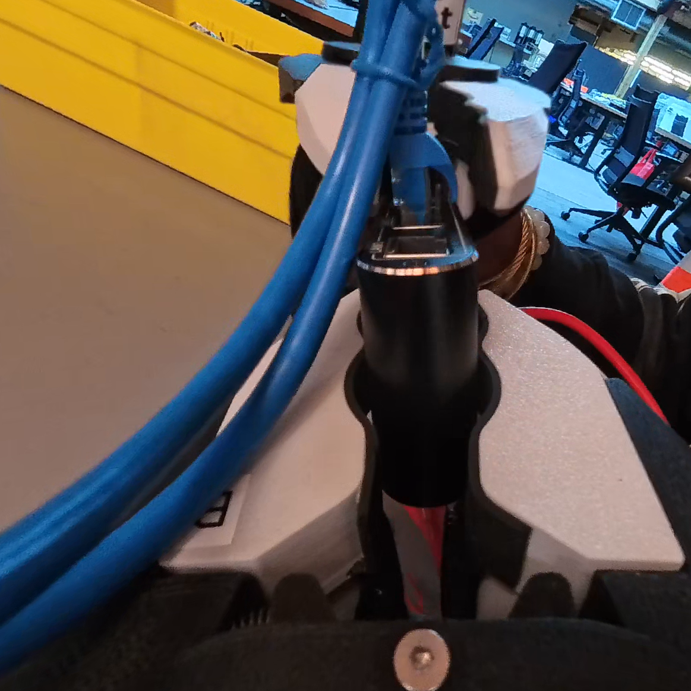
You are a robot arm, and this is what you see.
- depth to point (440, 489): 0.099 m.
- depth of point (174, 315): 0.255 m.
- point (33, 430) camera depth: 0.188 m.
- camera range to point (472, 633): 0.051 m.
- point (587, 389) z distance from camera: 0.084 m.
